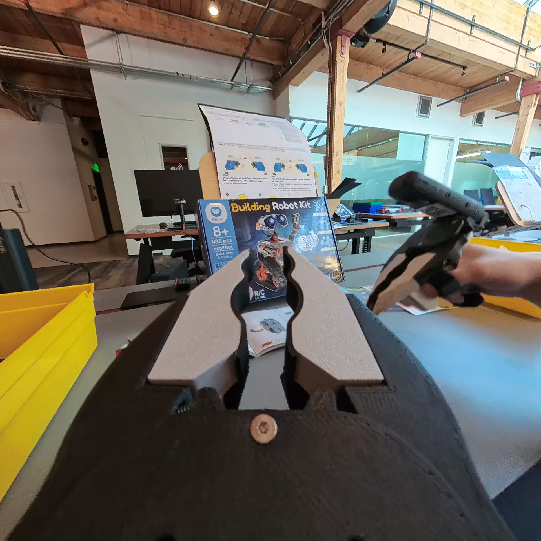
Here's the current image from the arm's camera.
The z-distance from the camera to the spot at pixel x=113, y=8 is 2.9 meters.
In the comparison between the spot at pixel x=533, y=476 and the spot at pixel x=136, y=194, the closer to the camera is the spot at pixel x=533, y=476.
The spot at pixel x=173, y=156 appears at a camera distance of 4.1 meters.
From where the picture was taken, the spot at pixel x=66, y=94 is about 4.5 meters away.
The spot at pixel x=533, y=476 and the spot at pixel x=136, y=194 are 4.9 meters apart.
